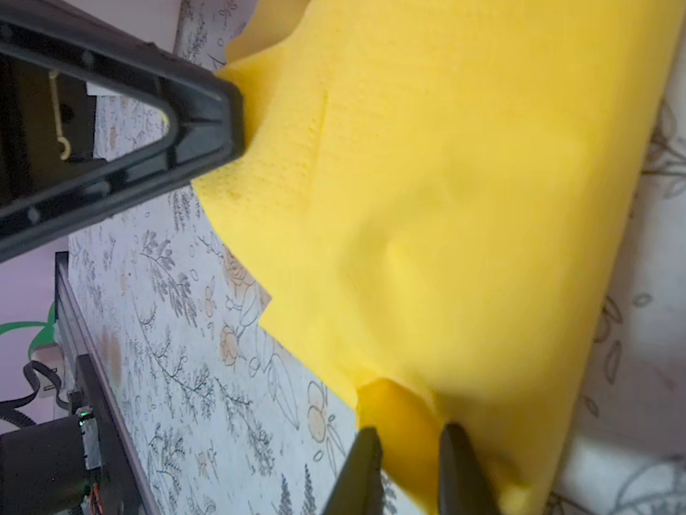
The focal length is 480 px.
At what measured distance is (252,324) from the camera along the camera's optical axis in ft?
0.662

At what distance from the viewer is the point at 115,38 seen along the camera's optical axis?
105 mm

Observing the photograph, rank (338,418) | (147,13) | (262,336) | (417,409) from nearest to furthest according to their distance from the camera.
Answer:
(417,409), (338,418), (262,336), (147,13)

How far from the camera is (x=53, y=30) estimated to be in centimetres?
10.1

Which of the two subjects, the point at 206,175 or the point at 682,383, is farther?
the point at 206,175

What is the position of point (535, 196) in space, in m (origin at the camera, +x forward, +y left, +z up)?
(0.071, -0.030, 0.009)

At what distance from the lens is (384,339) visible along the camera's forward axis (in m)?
0.096

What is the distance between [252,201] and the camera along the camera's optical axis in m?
0.110

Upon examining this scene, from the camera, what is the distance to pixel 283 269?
0.369ft

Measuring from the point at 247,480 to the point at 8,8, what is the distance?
177mm

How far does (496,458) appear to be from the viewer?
0.284 ft

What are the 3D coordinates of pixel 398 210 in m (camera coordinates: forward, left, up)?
(0.086, -0.010, 0.008)

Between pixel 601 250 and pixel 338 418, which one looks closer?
pixel 601 250

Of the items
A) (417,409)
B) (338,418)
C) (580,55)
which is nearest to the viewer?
(580,55)

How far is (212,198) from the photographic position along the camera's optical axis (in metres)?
0.121

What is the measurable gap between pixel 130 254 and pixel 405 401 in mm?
311

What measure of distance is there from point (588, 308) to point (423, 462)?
0.041 metres

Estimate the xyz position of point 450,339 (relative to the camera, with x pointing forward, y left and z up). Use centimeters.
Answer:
(8.5, -1.9, -1.3)

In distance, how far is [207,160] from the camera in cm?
10.8

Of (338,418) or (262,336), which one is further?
(262,336)

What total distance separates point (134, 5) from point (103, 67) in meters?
0.153

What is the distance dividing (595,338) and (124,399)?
0.381m

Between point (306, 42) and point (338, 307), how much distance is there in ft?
0.167
